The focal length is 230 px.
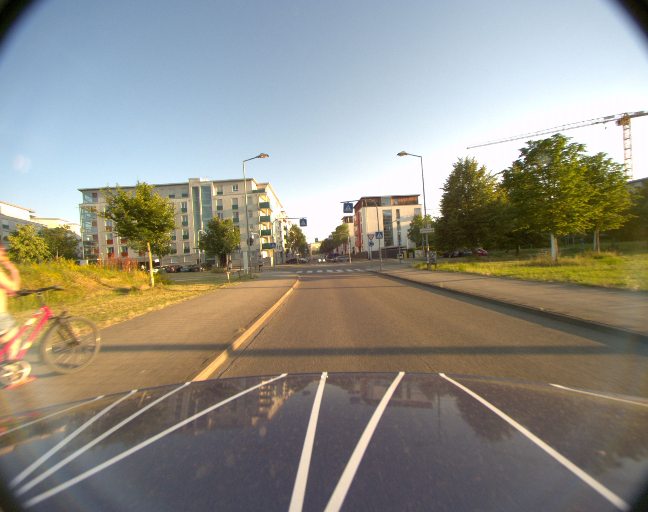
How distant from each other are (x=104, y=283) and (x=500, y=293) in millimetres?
17611

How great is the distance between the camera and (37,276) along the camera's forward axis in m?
9.65

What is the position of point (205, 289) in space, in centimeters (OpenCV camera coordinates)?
(-670, 172, 1271)

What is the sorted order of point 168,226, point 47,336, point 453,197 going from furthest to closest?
point 453,197
point 168,226
point 47,336

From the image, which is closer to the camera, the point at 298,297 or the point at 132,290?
the point at 298,297

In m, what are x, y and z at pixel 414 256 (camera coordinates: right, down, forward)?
(18.31, -0.33, 46.54)

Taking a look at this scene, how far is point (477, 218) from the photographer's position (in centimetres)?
2122

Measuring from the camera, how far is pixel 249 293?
33.3ft

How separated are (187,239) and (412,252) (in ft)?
153

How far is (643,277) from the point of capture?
8405 mm

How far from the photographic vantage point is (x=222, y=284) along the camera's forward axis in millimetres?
14562

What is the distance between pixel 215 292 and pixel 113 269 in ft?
27.1

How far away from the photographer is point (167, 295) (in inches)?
413

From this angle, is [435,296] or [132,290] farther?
[132,290]

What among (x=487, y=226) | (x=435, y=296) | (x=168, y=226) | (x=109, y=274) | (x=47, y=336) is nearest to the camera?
(x=47, y=336)

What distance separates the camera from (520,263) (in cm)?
1858

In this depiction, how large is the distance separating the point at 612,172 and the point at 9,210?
4113 inches

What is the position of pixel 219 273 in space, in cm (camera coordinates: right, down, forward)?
(-1207, 166, 2601)

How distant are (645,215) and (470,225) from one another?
20.7 m

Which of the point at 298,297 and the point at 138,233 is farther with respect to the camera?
the point at 138,233

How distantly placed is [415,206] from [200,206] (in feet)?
158

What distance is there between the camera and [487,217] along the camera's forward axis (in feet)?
67.8

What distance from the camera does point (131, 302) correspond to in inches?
351
